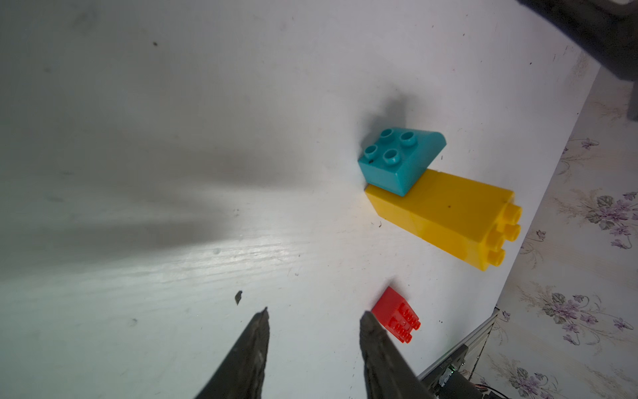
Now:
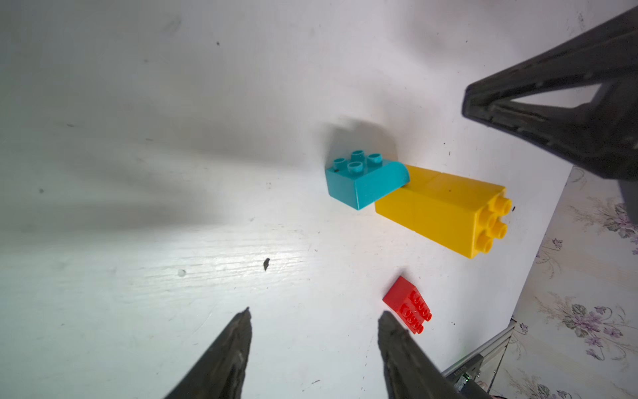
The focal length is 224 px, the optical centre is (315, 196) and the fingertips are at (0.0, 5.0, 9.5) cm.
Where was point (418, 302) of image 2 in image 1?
[407, 314]
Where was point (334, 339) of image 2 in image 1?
[319, 358]
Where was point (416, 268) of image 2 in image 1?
[405, 276]
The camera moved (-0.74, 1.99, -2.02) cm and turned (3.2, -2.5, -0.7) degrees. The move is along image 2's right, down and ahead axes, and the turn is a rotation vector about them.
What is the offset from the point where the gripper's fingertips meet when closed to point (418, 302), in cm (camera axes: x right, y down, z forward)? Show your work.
Match in image 1: (407, 314)
Lens distortion: small
Corrected for the turn = (407, 314) rotated by (-3.2, 2.5, 0.7) degrees = (420, 334)
Parallax in y = 334 - 302 = 32 px
Pixels from centre = 334 - 196 = 138 px
Depth = (focal length * move down - pixels from centre * move ahead) / parallax = (224 * 1.99 - 138 * (-2.02)) / 32 = (445.76 - (-278.76)) / 32 = 724.52 / 32 = 22.6 cm
Right of the camera ~ 10.5 cm
Down from the camera ~ 10.0 cm
From the fingertips = (right, down, depth) - fingertips = (10.5, 10.0, 22.6) - (0.0, 5.0, 9.5) = (10.5, 5.0, 13.1) cm
If I closed now, would that point be between the fingertips? no
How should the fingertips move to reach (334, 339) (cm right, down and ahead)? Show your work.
Match in image 1: (319, 358)
Lens distortion: small
Corrected for the turn = (319, 358) rotated by (-3.2, 2.5, 0.7) degrees = (327, 378)
Parallax in y = 378 - 339 = 39 px
Pixels from centre = 378 - 196 = 182 px
Depth = (focal length * move down - pixels from centre * move ahead) / parallax = (224 * 1.99 - 182 * (-2.02)) / 39 = (445.76 - (-367.64)) / 39 = 813.4 / 39 = 20.9 cm
Right of the camera ~ 1.7 cm
Down from the camera ~ 12.5 cm
From the fingertips = (right, down, depth) - fingertips = (1.7, 12.5, 20.9) - (0.0, 5.0, 9.5) = (1.7, 7.5, 11.4) cm
If I closed now, would that point be between the fingertips? no
